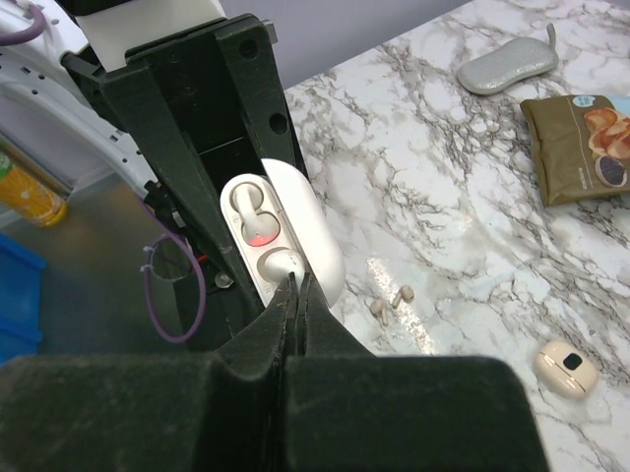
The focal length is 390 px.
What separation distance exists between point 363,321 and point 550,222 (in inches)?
10.51

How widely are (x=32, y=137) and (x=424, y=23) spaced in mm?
774

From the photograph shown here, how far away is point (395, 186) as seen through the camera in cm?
56.9

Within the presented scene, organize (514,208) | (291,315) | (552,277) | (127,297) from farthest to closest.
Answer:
(127,297) → (514,208) → (552,277) → (291,315)

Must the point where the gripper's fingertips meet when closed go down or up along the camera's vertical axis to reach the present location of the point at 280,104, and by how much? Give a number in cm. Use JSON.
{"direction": "up", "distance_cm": 7.9}

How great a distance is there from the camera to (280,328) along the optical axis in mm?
95

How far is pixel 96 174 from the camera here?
74.4 centimetres

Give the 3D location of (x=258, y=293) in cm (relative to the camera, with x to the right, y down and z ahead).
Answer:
(-2.6, 2.4, 16.8)

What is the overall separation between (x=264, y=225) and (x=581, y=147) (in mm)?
493

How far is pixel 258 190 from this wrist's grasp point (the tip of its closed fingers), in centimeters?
4.8

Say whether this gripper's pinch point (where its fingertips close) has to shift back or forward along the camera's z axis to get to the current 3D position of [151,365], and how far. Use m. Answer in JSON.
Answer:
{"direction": "back", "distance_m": 0.115}

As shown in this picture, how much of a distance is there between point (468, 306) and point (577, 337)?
114 mm

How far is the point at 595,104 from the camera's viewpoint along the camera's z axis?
0.513 m

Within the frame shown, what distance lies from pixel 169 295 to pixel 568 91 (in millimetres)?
673

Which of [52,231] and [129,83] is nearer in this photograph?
[129,83]

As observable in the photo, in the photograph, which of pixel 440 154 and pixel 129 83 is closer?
pixel 129 83

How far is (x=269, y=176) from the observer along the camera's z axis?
6.15 inches

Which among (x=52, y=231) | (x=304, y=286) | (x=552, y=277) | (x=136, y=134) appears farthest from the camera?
(x=52, y=231)

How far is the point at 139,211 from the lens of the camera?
0.662 m

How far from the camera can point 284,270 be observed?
15.7cm

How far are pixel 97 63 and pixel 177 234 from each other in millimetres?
249

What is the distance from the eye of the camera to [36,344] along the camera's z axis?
1.844 feet

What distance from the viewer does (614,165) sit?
0.456 metres

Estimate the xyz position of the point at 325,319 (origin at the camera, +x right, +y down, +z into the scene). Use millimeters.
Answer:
(2, 21, 102)

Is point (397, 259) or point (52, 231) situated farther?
point (52, 231)

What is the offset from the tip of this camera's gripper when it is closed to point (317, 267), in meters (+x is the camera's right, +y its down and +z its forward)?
(0.006, -0.008, 0.000)

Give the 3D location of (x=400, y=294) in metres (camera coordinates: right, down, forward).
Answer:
(0.102, 0.070, 0.479)
